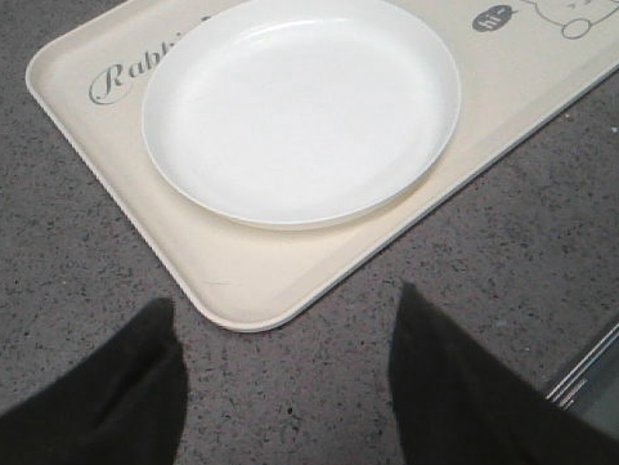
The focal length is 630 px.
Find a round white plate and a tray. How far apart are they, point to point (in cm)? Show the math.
Round white plate: pixel (299, 110), depth ≈ 37.7 cm
Tray: pixel (539, 4), depth ≈ 40.8 cm
Difference across the image ≈ 17.1 cm
Depth difference = 40.8 - 37.7 = 3.1 cm
Total distance = √(difference across the image² + depth difference²) = √(17.1² + 3.1²) = 17.4 cm
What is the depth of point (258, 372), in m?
0.288
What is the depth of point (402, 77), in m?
0.382
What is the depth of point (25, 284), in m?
0.331
